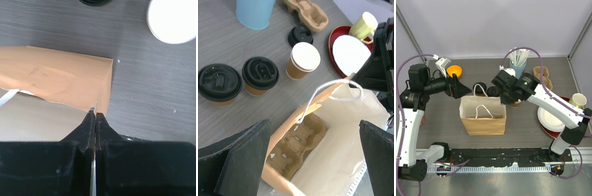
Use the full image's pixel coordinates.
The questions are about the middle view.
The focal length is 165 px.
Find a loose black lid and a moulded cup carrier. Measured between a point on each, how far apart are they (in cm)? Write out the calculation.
Loose black lid: at (300, 35), depth ≈ 57.5 cm
Moulded cup carrier: at (295, 146), depth ≈ 44.2 cm
Gap across the image ≈ 35.3 cm
Depth gap = 57.5 − 44.2 = 13.3 cm
Distance = √(gap across the image² + depth gap²) = √(35.3² + 13.3²) = 37.7 cm
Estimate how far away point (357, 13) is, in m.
0.80
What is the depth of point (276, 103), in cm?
50.1
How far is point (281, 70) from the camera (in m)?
0.54
